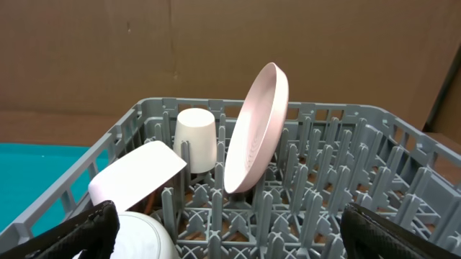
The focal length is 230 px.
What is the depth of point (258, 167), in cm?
25.0
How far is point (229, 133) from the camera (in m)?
0.492
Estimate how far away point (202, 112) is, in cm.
36.9
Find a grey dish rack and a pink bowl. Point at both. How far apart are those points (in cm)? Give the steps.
Grey dish rack: pixel (346, 159), depth ≈ 41.4 cm
Pink bowl: pixel (258, 128), depth ≈ 35.8 cm
Offset in the image plane ≈ 17.5 cm
Depth offset = 41.4 − 35.8 = 5.6 cm
Straight-line distance = √(offset in the image plane² + depth offset²) = √(17.5² + 5.6²) = 18.4 cm
